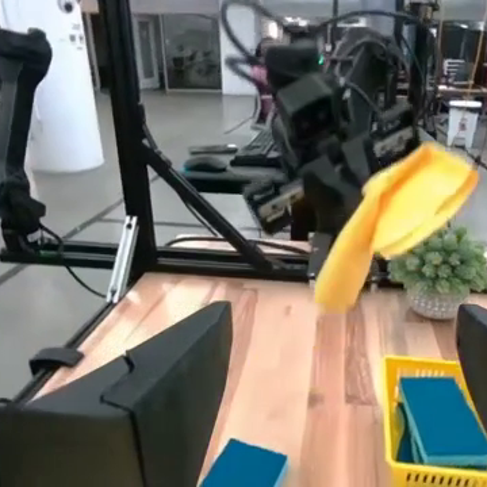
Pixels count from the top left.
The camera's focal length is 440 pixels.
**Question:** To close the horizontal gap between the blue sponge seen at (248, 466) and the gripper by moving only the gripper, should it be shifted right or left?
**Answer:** left

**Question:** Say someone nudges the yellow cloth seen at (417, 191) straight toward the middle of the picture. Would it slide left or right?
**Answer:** left

